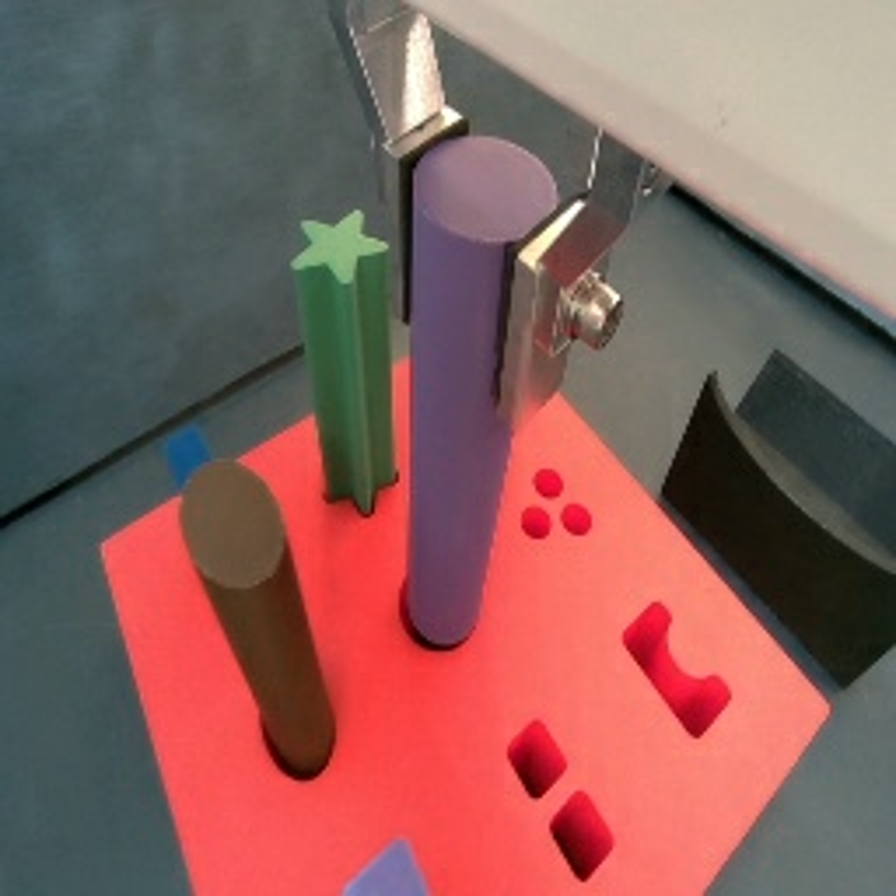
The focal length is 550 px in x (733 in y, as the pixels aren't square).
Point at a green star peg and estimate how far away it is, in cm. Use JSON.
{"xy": [344, 351], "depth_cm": 21.0}
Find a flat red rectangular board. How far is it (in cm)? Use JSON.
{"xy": [719, 799], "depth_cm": 20.4}
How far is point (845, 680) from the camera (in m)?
0.276
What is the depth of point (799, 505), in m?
0.265
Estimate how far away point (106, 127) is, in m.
0.327
